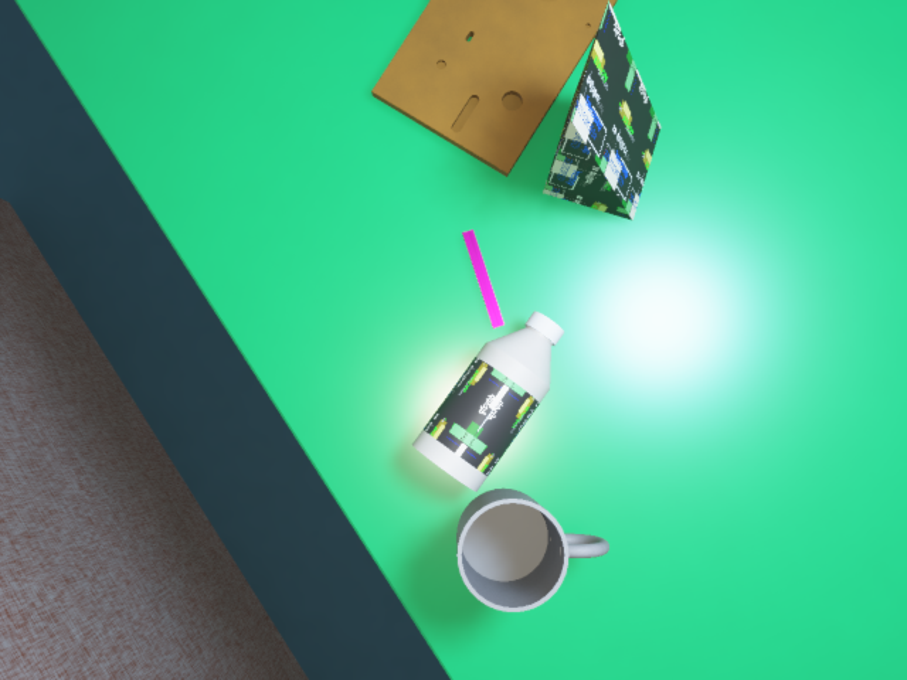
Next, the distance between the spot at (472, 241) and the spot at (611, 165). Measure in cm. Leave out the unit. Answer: 14.0
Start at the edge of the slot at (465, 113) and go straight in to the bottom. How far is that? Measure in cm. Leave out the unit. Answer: 0.7
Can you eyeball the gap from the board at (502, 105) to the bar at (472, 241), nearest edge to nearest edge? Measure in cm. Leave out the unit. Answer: 5.4
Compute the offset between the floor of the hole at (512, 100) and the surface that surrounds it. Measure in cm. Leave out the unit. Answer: 0.8
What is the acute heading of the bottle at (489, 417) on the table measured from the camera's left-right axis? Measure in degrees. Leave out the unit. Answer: 54
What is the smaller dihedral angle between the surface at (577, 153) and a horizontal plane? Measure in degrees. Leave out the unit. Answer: 90
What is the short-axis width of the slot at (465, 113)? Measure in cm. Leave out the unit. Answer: 0.9
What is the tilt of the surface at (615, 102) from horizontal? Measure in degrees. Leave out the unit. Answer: 66
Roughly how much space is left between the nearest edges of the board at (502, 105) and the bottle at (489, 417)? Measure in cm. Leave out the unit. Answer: 12.3
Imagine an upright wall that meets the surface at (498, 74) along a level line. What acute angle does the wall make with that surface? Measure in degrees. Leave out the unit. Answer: 90
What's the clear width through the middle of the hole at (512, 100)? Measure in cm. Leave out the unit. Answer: 1.8
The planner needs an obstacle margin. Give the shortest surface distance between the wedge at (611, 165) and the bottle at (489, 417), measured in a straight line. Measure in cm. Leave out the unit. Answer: 10.4
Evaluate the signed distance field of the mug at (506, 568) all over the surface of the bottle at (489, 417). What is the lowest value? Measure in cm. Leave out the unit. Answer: 0.6
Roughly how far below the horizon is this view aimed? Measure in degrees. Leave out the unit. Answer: 84
